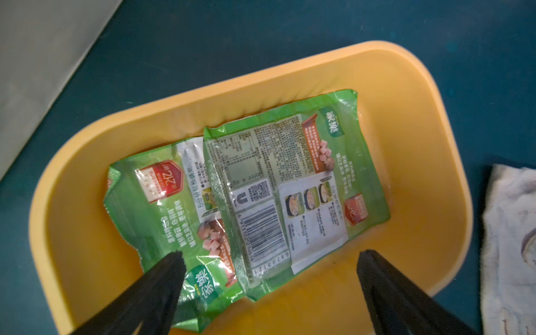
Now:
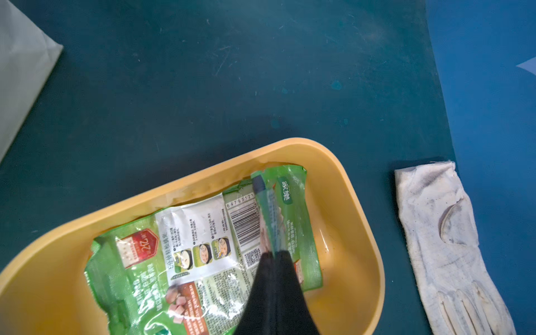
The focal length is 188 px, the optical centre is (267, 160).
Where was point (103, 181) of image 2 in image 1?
[197, 73]
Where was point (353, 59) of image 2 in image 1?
[478, 22]
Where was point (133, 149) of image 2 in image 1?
[229, 49]
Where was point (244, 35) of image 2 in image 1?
out of view
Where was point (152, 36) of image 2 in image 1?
out of view
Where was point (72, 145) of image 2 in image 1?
[174, 26]
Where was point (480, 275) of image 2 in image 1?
out of view
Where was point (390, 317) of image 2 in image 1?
hidden
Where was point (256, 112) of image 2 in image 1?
hidden
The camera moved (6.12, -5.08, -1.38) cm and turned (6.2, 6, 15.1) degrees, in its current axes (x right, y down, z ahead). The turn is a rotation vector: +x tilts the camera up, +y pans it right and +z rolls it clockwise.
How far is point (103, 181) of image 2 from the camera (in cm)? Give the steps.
Match in image 1: (197, 73)
Lens distortion: small, but non-square pixels can throw off triangulation
Depth by eye ≈ 17.5 cm
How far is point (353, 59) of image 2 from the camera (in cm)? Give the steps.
Match in image 1: (478, 22)
Lens distortion: small, but non-square pixels can throw off triangulation
Depth by eye ≈ 30.7 cm
